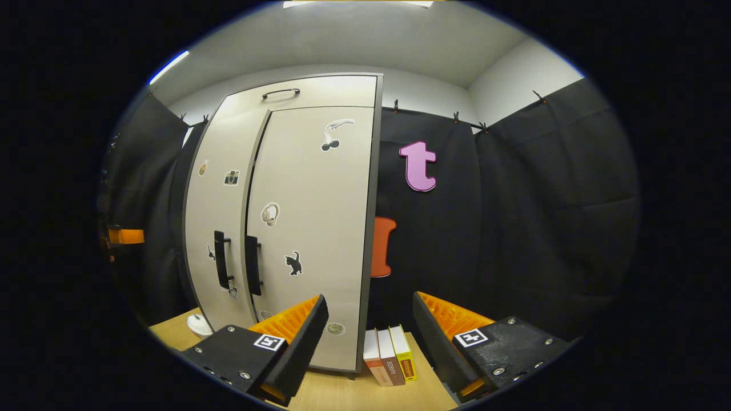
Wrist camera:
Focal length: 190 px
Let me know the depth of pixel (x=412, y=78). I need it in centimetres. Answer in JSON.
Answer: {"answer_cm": 118.6}
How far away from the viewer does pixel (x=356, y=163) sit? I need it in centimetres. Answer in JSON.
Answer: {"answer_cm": 34.4}
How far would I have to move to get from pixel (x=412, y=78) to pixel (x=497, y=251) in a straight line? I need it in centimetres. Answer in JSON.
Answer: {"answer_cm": 165.6}
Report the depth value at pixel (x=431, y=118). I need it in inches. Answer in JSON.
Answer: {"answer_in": 34.1}
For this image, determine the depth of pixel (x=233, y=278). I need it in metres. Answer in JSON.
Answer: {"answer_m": 0.293}
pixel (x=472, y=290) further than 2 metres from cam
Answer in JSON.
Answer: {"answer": false}
